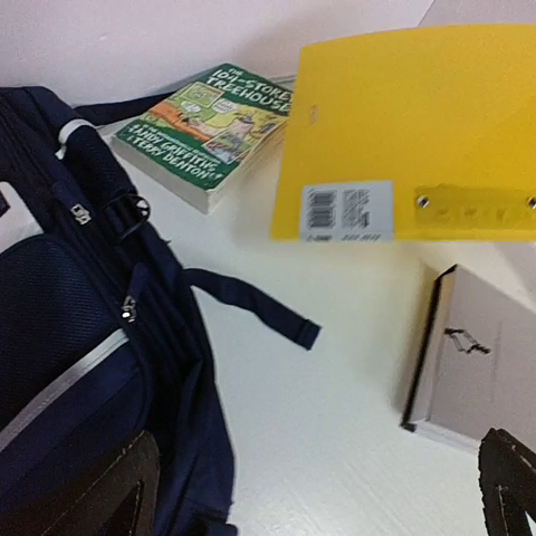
The gripper lines up with the yellow book by moving to the right.
Pushing the yellow book to the backpack at (95, 356) moves it, in depth from the camera, closer
In this shot, the vertical image direction of the backpack at (95, 356) with respect to the black buckle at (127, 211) is down.
Which way the black buckle moves to reach the yellow book, left or right in the image: right.
The vertical direction in the picture that takes the backpack at (95, 356) to the yellow book is up.
As seen in the photo, from the gripper the backpack at (95, 356) is off to the left.
